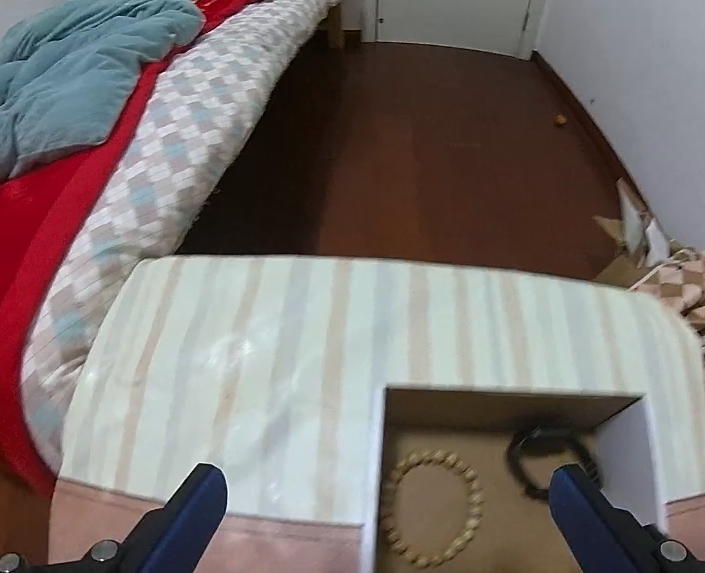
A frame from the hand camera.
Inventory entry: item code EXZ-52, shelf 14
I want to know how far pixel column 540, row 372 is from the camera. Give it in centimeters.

approx. 28.5 centimetres

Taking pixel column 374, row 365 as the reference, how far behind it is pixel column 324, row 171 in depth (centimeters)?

approx. 86.5 centimetres

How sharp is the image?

It is somewhat soft and blurry, with little fine detail.

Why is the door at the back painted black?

The door at the back is white, not black.

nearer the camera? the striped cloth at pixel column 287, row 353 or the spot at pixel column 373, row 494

the spot at pixel column 373, row 494

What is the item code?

EXZ-52

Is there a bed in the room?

Yes, on the left.

